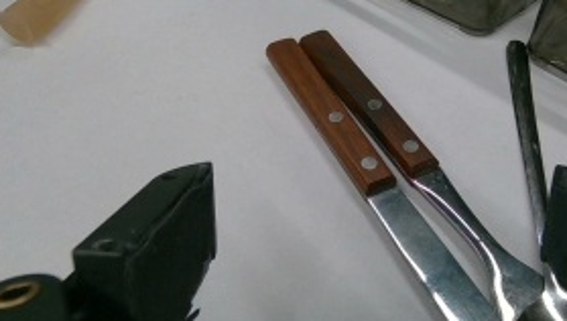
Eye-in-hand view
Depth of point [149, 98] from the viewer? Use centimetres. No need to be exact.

21 cm

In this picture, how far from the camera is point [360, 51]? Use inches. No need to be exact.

9 in

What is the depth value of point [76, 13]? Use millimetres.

275 mm

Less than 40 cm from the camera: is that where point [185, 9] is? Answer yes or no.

Yes

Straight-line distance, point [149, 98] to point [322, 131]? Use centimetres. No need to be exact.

9 cm

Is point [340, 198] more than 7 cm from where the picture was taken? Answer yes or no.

Yes

